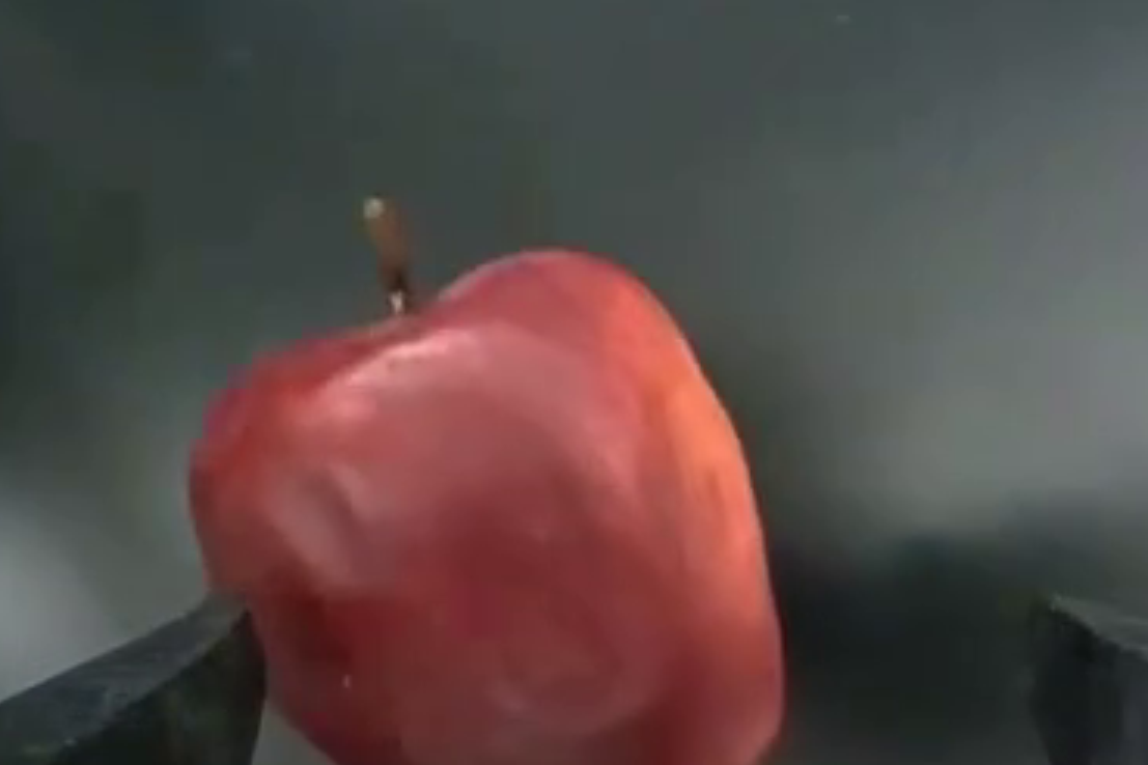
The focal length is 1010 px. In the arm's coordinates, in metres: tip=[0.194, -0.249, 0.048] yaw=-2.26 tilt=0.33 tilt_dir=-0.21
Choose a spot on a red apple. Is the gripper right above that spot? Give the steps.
Red apple: at (486, 564)
Spot straight below the gripper: (654, 632)
Offset right in the picture ≈ -0.018 m
Offset up in the picture ≈ 0.008 m
Picture right, in the arm's axes = (cos(yaw), sin(yaw)) = (cos(-2.26), sin(-2.26)) = (-0.636, -0.772)
Picture up, in the arm's axes = (-sin(yaw), cos(yaw)) = (0.772, -0.636)
Move = offset right × picture right + offset up × picture up = -0.018 × (-0.636, -0.772) + 0.008 × (0.772, -0.636) = (0.018, 0.009) m
Goal = tip + move = (0.194, -0.249) + (0.018, 0.009) = (0.212, -0.240) m
Distance to move = √(0.018² + 0.009²) = 0.02012 m
Lined up (within 0.02 m)? 0.02012 ≥ 0.02, so no
